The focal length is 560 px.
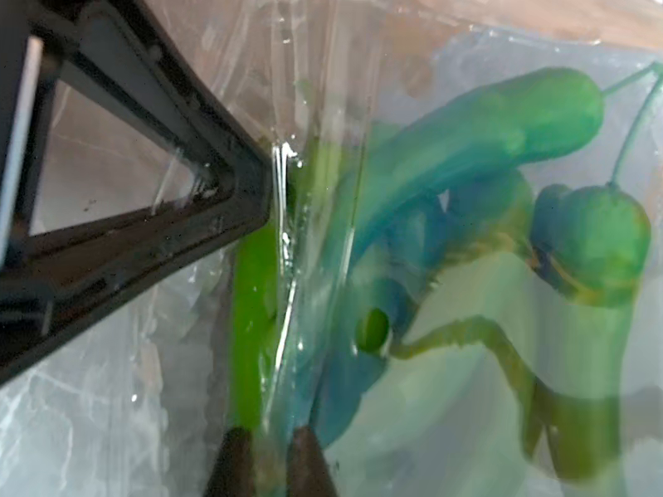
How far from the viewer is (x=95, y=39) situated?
0.086 m

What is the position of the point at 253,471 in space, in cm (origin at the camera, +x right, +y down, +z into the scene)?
(-1.3, 3.2, 9.5)

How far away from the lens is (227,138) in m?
0.117

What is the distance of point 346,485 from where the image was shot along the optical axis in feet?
0.536

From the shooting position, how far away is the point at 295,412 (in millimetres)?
151

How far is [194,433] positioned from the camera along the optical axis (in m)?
0.157

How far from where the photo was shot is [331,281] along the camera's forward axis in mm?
156

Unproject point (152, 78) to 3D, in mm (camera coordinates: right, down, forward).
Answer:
(-33, -29, 96)

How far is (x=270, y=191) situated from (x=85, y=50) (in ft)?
0.190

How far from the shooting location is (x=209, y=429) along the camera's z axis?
0.159 m

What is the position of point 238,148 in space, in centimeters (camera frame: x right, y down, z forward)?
(-2.1, -2.1, 11.9)

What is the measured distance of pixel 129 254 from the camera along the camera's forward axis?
0.091 metres

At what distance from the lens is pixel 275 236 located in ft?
0.506
